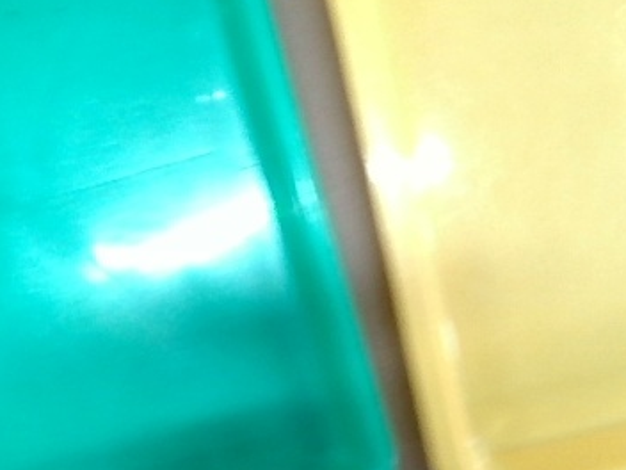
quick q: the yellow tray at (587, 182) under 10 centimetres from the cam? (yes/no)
no
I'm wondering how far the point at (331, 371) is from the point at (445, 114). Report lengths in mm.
122 millimetres
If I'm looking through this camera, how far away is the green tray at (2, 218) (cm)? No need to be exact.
29 centimetres
